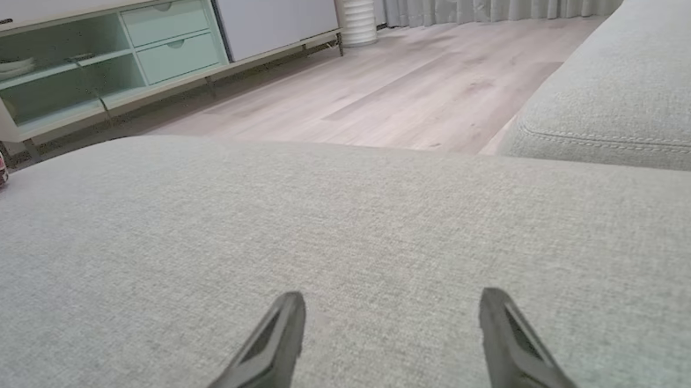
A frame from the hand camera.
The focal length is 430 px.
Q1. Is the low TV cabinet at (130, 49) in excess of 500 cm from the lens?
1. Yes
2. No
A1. 2

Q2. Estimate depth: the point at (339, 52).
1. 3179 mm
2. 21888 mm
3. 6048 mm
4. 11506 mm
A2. 1

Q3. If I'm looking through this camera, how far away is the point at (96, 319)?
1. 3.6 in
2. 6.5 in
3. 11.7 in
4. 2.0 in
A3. 2

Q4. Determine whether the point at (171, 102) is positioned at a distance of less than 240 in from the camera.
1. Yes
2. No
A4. 1

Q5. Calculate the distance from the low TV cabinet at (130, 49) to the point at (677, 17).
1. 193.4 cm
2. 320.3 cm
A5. 1

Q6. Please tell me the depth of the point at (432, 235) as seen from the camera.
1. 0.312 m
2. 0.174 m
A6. 2

